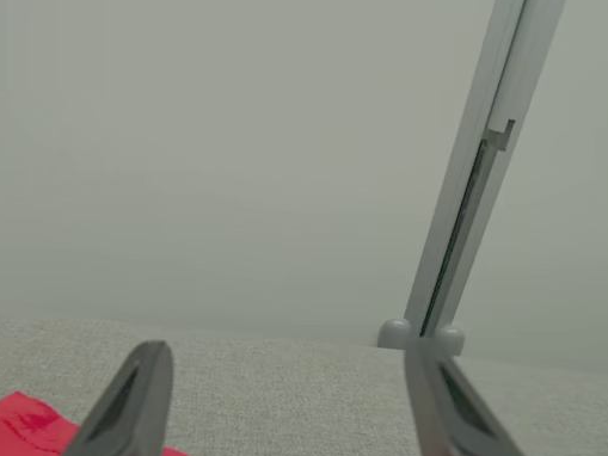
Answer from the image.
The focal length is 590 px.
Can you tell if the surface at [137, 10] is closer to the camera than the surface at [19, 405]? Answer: no
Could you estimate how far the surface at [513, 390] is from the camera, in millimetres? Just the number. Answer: 380
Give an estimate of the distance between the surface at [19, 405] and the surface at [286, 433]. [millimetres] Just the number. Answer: 125
